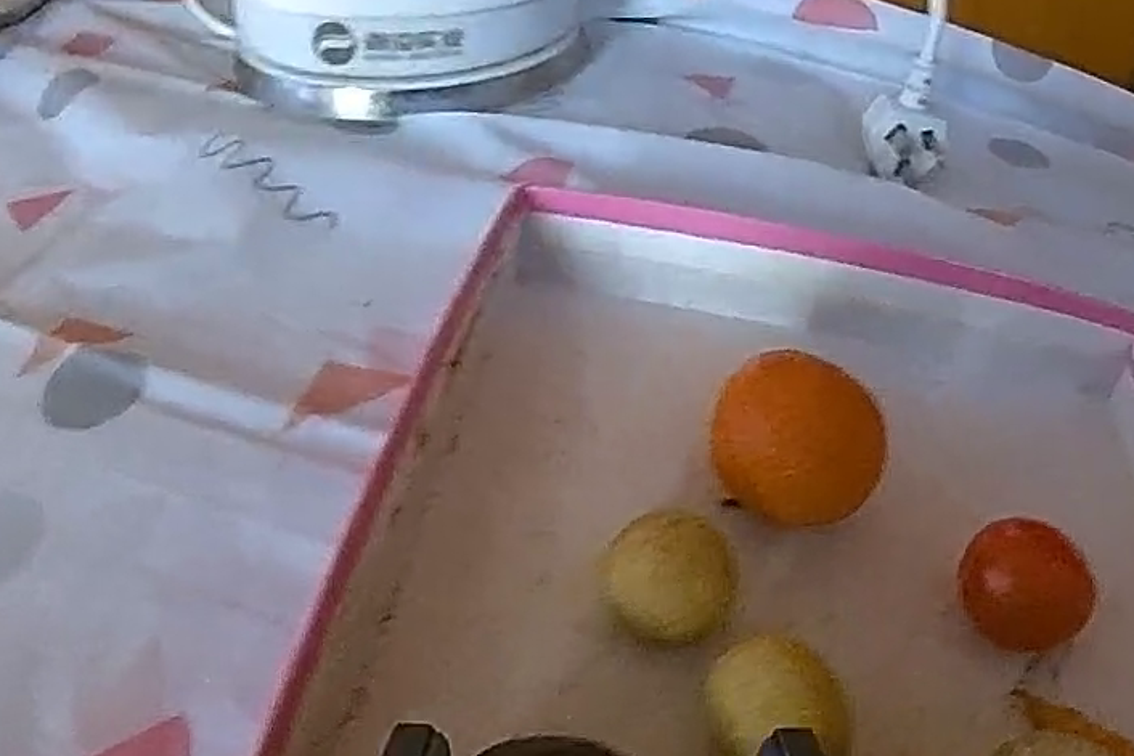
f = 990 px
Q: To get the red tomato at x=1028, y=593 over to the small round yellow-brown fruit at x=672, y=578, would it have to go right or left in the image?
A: Left.
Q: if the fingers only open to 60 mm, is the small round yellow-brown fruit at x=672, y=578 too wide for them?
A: No.
